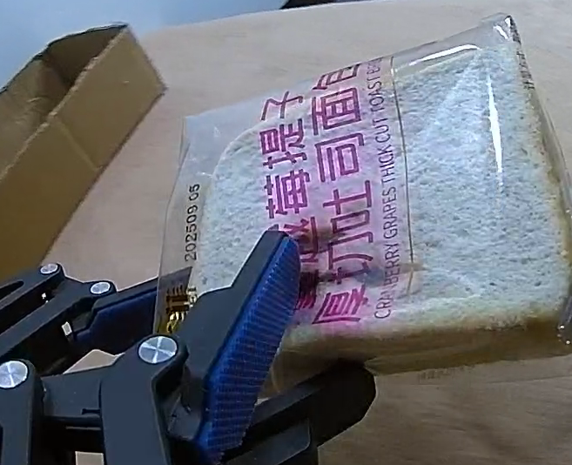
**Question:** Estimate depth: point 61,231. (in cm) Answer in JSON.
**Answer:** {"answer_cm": 36.9}

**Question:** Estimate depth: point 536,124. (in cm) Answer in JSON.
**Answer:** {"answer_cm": 11.3}

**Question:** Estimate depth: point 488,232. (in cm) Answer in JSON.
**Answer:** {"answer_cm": 10.9}

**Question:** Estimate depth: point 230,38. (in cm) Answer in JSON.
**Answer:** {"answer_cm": 43.8}

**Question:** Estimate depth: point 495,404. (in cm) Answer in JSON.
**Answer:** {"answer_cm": 16.6}

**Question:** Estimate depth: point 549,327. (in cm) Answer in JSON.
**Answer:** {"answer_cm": 9.6}

